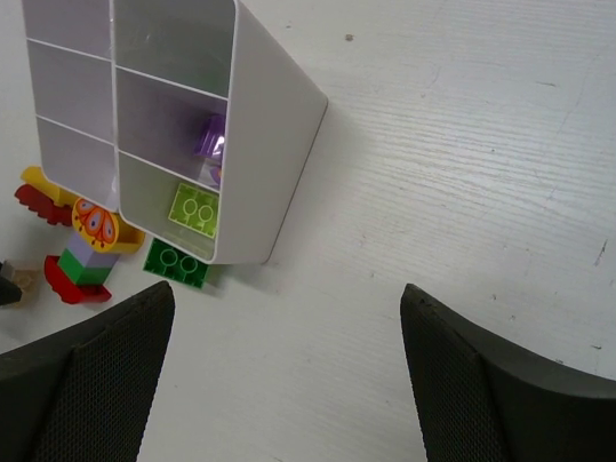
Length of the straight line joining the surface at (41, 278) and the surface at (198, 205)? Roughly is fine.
~23 centimeters
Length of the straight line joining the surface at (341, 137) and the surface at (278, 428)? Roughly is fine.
~23 centimeters
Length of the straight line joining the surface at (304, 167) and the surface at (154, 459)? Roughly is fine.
~28 centimeters
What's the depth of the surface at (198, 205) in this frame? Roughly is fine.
~36 centimeters
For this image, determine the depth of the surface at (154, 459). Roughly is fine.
~38 centimeters
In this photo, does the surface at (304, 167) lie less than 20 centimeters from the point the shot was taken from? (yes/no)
no
